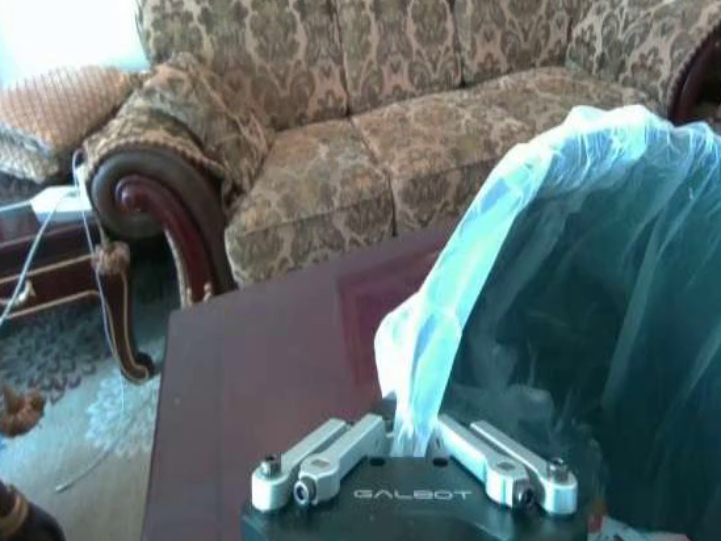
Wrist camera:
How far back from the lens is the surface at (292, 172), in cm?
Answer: 142.3 centimeters or so.
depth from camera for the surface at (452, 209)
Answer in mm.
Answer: It's 1406 millimeters away.
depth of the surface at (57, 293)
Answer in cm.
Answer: It's roughly 135.5 centimeters from the lens.
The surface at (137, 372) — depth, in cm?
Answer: It's 151.1 centimeters away.
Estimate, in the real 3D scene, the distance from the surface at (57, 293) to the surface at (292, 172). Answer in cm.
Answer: My estimate is 78.1 centimeters.
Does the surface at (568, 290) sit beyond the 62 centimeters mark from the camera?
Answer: no
